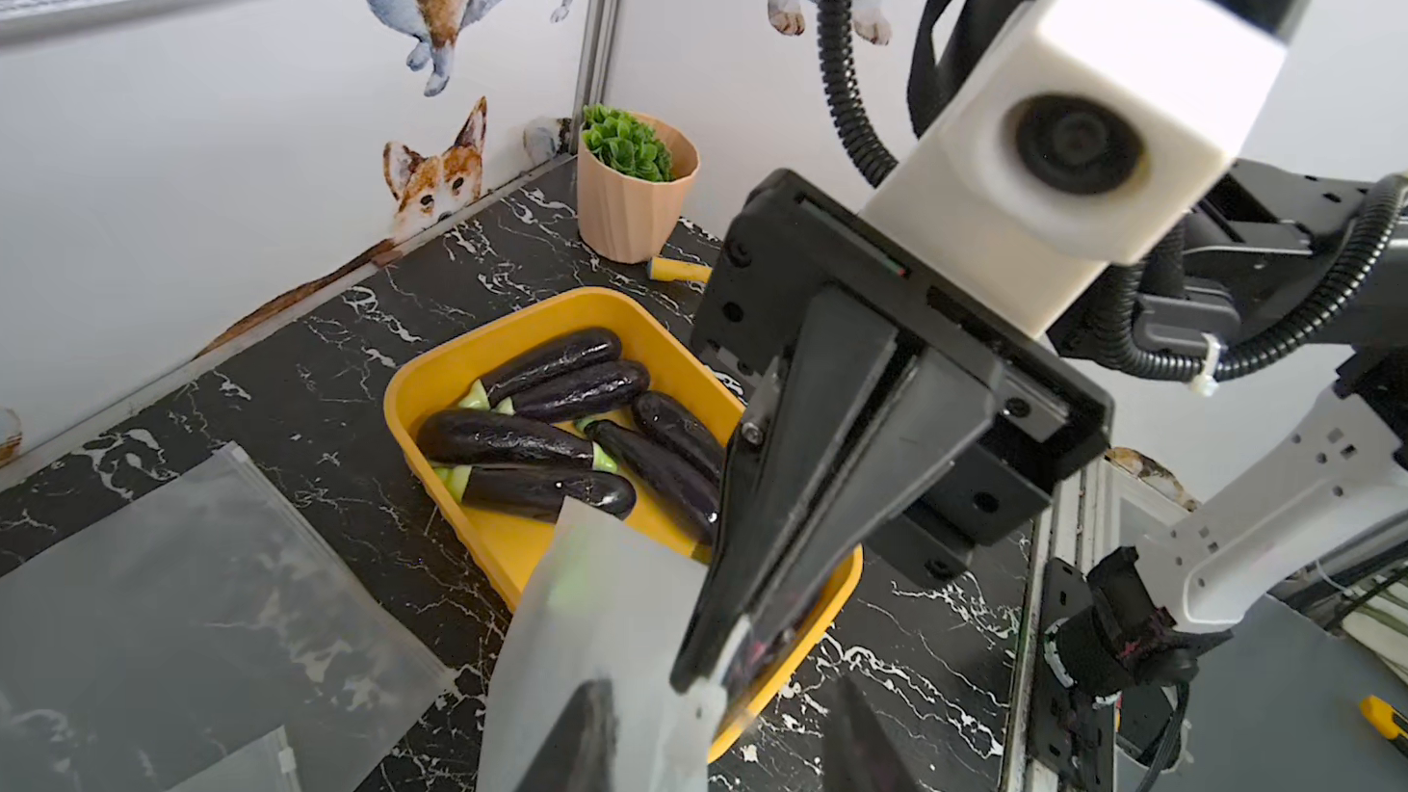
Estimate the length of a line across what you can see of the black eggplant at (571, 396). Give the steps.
Real size ≈ 12.1 cm
Opposite edges: (517, 414), (648, 373)
Apparent size = √((648 − 517)² + (414 − 373)²) = 137 px
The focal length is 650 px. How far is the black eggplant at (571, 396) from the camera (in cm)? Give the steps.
Distance = focal length × real size / apparent size = 650 × 12.1 / 137 = 57.4 cm
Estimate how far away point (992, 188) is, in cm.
10.1
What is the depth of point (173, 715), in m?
0.380
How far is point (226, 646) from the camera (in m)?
0.410
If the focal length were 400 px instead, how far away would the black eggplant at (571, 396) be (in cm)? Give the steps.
Distance = focal length × real size / apparent size = 400 × 12.1 / 137 = 35.3 cm
